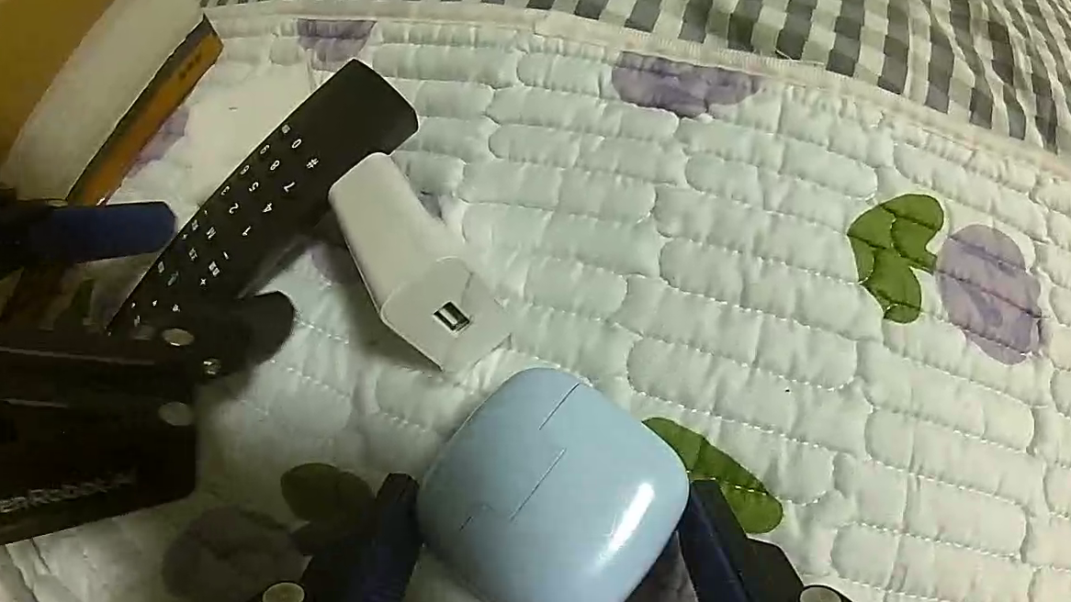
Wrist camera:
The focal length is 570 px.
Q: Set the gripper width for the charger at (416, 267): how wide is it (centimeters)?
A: A grasp on the charger at (416, 267) requires a jaw opening of about 2.4 cm.
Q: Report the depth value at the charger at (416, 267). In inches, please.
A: The camera is separated from the charger at (416, 267) by 4.9 in.
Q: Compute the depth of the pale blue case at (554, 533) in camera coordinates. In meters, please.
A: The distance from the camera to the pale blue case at (554, 533) is 0.100 m.
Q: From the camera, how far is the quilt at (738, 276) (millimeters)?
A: The z-distance from the camera to the quilt at (738, 276) is 144 mm.
